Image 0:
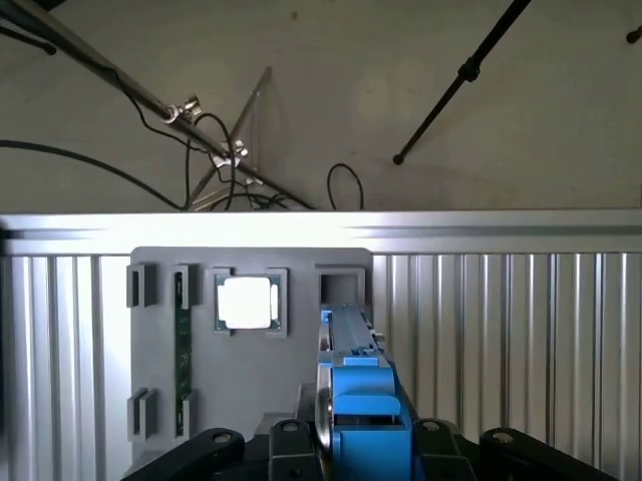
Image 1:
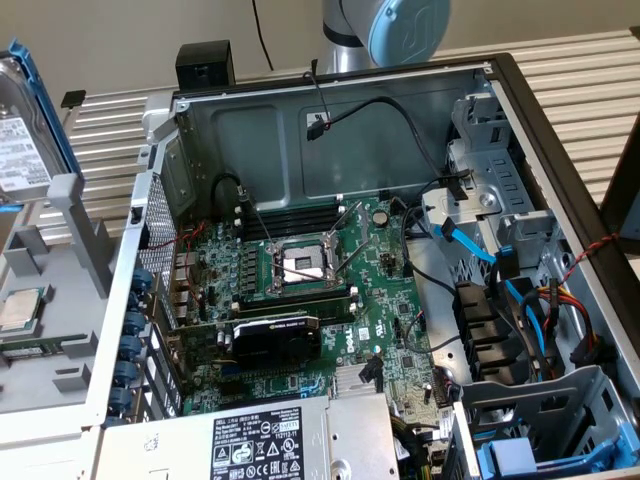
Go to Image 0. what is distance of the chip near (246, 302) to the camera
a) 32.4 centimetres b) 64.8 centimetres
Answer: a)
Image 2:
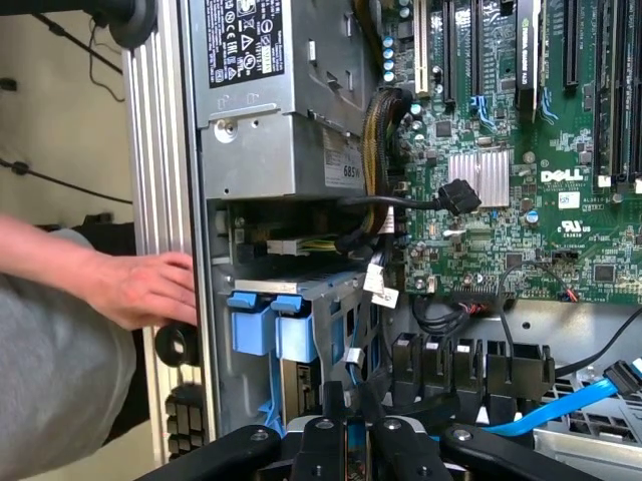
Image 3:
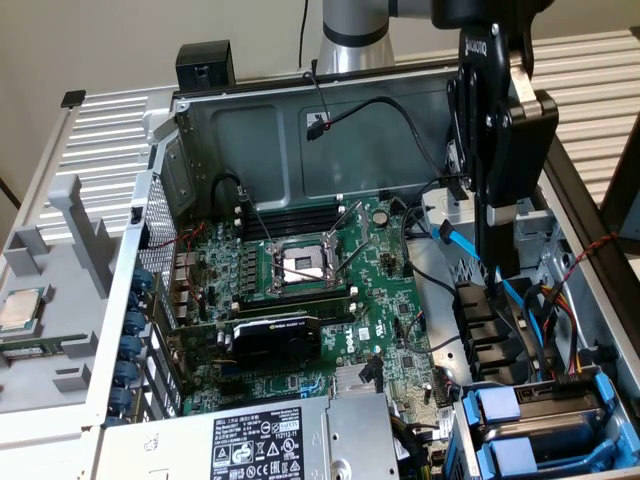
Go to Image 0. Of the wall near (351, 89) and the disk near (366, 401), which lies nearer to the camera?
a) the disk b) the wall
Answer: a)
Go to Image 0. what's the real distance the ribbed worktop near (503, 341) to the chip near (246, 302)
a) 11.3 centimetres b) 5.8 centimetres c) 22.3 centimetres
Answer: c)
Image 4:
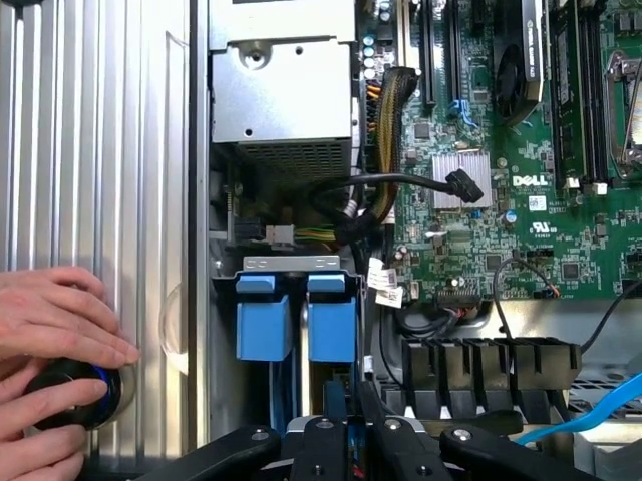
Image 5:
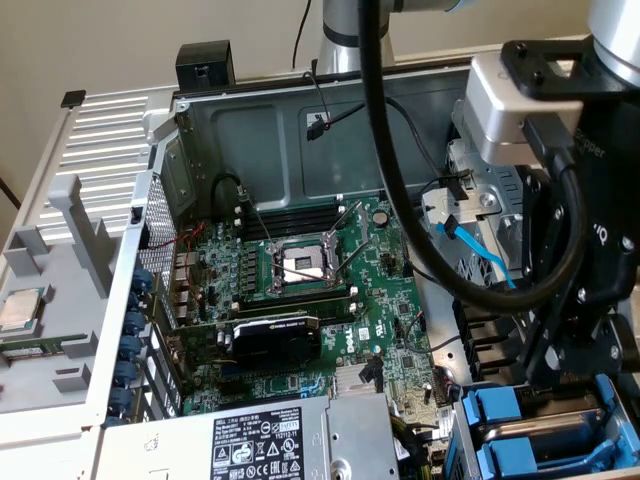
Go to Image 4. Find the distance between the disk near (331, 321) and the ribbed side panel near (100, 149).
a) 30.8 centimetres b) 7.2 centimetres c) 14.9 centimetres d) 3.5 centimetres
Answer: a)
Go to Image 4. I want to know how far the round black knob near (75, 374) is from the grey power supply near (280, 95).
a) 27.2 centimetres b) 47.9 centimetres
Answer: a)
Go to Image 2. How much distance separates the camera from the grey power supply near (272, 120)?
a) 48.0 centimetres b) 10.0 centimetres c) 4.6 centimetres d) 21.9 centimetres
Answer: d)
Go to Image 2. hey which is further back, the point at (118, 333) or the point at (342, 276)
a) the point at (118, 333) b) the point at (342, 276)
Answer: a)
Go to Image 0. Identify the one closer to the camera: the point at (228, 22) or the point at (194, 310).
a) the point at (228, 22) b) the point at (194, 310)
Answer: b)
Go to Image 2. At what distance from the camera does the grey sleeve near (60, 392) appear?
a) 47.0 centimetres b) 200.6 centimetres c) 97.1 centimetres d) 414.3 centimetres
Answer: a)
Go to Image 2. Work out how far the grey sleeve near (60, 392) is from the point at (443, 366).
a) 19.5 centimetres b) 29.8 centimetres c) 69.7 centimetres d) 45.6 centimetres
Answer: d)
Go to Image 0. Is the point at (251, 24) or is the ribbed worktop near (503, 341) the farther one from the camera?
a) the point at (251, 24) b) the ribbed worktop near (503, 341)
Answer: a)
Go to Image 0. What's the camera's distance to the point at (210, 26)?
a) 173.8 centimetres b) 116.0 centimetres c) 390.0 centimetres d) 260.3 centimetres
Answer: b)
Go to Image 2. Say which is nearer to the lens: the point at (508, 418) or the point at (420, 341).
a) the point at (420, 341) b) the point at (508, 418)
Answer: b)
